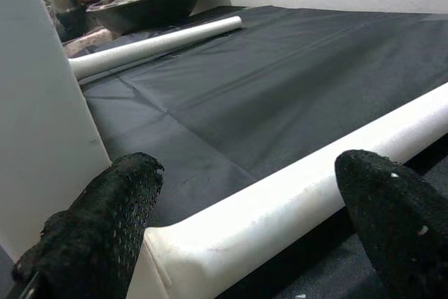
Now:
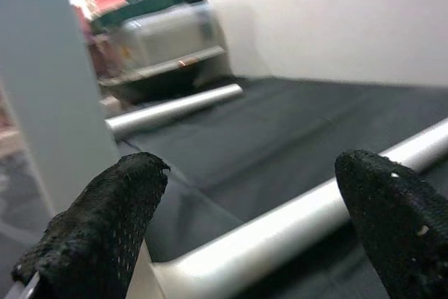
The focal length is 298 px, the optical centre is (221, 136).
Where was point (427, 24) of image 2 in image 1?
out of view
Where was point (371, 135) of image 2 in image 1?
[367, 63]
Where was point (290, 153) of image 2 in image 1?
[278, 81]
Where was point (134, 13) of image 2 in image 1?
out of view
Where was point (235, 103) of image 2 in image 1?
[230, 33]
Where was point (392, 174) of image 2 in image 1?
on the gripper
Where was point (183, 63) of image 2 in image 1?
out of view
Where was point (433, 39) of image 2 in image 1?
out of view
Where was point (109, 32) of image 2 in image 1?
out of view
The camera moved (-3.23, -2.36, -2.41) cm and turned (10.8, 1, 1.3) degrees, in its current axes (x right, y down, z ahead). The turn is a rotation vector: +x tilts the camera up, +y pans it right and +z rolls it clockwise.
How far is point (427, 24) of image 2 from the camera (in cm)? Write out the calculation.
Same point in image 1: out of view, so can't triangulate
Estimated depth ≈ 53.0 cm
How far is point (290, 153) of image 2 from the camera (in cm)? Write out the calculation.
Same point in image 1: (278, 81)
Lens distortion: small
Without the rotation = (278, 81) rotated by (-10.8, -1, -1.3) degrees = (271, 137)
Shift in x = 271 - 290 = -19 px
Pixels from centre = 271 - 221 = 50 px
Depth = (focal length · move right - pixels from centre · move ahead) / shift = (298 · (-3.23) - 50 · (-2.41)) / (-19) = (-962.54 - (-120.5)) / (-19) = -842.04 / (-19) = 44.3 cm
